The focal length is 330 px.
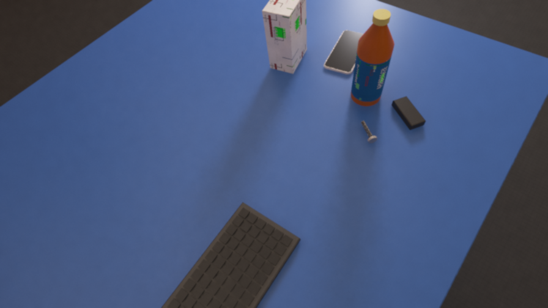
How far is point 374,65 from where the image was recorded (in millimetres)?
633

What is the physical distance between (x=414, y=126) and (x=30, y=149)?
34.05 inches

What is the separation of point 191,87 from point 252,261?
1.520ft

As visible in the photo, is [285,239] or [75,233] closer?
[285,239]

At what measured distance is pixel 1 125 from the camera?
0.815 metres

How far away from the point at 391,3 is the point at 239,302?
6.175ft

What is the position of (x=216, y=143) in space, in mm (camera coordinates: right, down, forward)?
(-125, -23, 722)

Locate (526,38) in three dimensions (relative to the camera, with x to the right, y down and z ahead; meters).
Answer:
(1.253, -0.574, 1.630)

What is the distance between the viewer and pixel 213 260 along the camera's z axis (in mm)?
572

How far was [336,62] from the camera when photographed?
0.805 metres

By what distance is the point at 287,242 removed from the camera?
574 millimetres

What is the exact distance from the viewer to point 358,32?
0.854 m

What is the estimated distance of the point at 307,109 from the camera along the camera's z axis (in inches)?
29.43

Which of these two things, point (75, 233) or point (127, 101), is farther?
point (127, 101)

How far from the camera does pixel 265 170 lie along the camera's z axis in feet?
2.209

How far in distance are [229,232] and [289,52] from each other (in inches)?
16.72

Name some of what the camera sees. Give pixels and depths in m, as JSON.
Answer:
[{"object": "bottle", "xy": [372, 60], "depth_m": 0.624}, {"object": "phone", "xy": [344, 53], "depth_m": 0.818}, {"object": "bolt", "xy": [370, 136], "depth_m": 0.677}, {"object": "block", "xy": [408, 113], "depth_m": 0.693}]

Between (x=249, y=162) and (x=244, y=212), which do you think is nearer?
(x=244, y=212)
